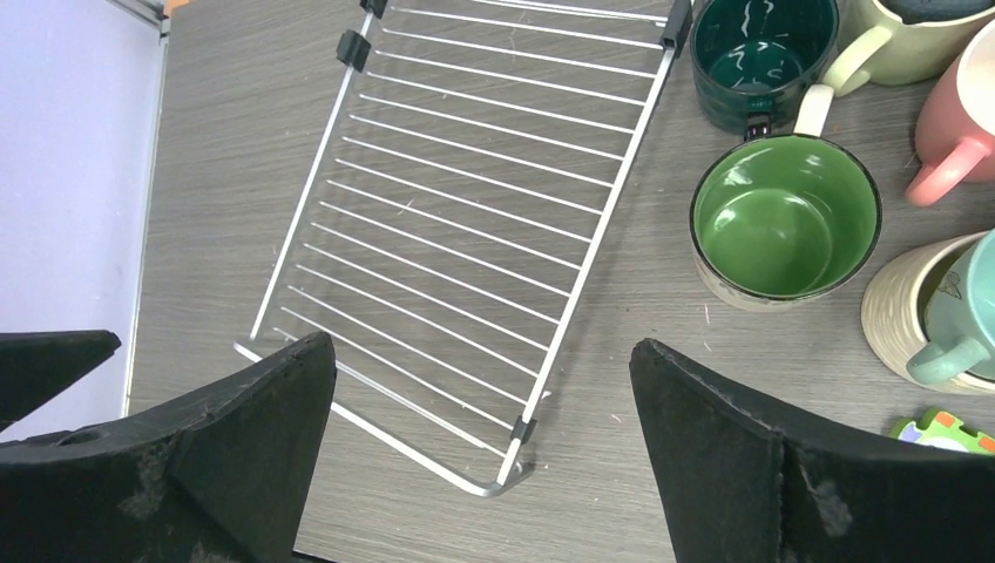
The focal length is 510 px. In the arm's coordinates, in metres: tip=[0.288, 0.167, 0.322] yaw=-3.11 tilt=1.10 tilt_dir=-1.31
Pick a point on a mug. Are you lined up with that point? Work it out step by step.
Mug: pixel (955, 128)
Spot straight below the gripper: (634, 367)
Gap right in the image ≈ 0.199 m
Gap up in the image ≈ 0.133 m
Image right, in the arm's axes = (cos(yaw), sin(yaw)) = (cos(-3.11), sin(-3.11)) = (-1.000, -0.032)
Image up, in the arm's axes = (-sin(yaw), cos(yaw)) = (0.032, -1.000)
Move = gap right × image right + gap up × image up = 0.199 × (-1.000, -0.032) + 0.133 × (0.032, -1.000) = (-0.195, -0.139) m
Target = tip + move = (0.288, 0.167) + (-0.195, -0.139) = (0.093, 0.028) m
Length of the move = √((-0.195)² + (-0.139)²) = 0.239 m
Lined up (within 0.02 m)? 0.239 ≥ 0.02, so no
